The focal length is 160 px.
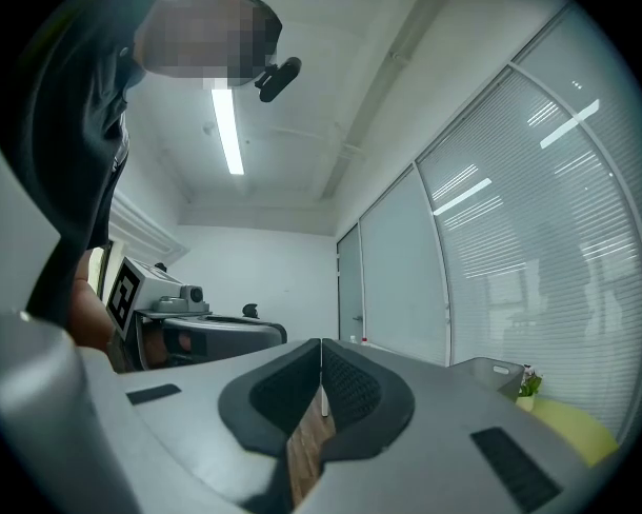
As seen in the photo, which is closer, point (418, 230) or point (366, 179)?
point (418, 230)

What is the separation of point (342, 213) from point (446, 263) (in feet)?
6.882

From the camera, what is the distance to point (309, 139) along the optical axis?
2041mm

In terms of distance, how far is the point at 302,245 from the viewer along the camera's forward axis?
287.1cm

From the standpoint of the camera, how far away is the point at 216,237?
257.4 cm

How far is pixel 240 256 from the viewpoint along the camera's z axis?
2.583 metres

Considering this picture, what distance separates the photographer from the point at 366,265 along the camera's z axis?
186.5cm

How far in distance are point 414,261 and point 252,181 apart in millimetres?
2974

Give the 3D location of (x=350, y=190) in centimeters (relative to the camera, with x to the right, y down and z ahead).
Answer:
(48.9, -109.3, 245.9)

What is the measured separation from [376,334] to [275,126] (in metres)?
2.813

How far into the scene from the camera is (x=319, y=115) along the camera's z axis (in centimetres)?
168.0

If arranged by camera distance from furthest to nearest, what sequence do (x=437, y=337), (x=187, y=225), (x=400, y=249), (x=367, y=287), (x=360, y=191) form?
(x=187, y=225) → (x=360, y=191) → (x=367, y=287) → (x=400, y=249) → (x=437, y=337)

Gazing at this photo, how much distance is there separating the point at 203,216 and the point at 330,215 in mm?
2543

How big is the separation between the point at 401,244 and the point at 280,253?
2.023m

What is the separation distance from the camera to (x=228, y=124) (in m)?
1.139

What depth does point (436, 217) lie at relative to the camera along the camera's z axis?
3.201 ft

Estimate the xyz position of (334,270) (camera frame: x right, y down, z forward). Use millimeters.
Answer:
(238, 239, 2855)

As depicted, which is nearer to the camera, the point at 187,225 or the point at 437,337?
the point at 437,337

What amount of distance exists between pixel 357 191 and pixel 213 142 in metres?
2.279

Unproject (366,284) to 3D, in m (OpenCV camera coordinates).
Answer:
(0.544, 0.332, 1.830)

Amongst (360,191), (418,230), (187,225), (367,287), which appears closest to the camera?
(418,230)

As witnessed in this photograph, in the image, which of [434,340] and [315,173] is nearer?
[434,340]

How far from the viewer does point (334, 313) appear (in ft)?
8.643
